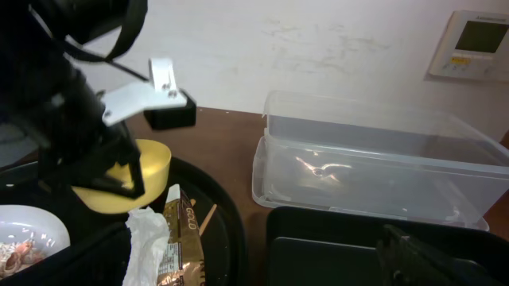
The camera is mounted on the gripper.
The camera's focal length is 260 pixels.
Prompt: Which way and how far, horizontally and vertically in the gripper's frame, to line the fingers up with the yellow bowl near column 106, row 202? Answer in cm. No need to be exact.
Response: left: 15 centimetres, then down: 10 centimetres

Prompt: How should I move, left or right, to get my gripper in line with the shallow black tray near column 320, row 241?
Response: right

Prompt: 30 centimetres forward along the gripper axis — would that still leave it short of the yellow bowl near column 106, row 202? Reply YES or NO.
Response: NO

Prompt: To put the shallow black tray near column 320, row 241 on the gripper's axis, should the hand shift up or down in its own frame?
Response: down

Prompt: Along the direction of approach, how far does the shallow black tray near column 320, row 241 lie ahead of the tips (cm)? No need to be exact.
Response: roughly 16 centimetres

